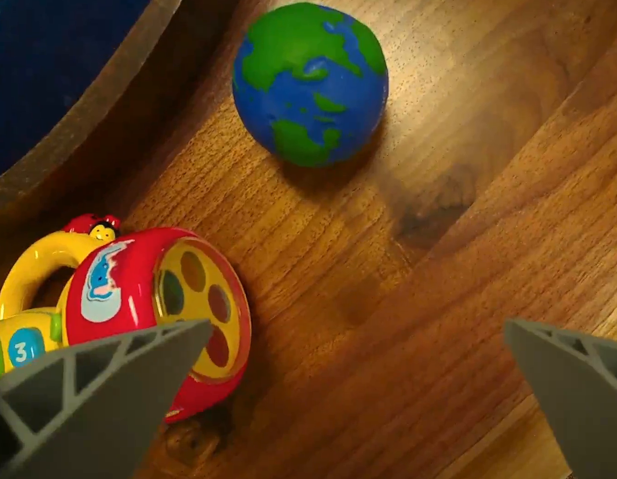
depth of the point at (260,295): 23 centimeters
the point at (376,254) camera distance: 22 centimeters
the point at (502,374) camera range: 21 centimeters
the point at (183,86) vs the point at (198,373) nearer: The point at (198,373)
